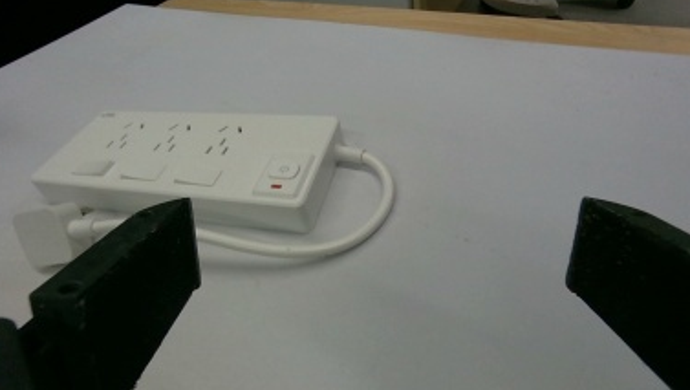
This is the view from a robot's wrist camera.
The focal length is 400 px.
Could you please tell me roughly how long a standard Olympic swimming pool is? 50 metres
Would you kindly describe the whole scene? A white power strip lies on a pale, plain surface, with its white cable curving around in front of it to a plug at the left. Two dark gripper jaws reach in from the lower left and lower right. A light wooden edge runs along the far side of the surface.
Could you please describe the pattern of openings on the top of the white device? The top has groups of small, dark, narrow slots arranged at different angles.
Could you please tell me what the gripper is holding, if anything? Nothing; its jaws are open and empty.
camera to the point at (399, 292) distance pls ~8.0 inches
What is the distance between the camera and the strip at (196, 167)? ~10.3 inches
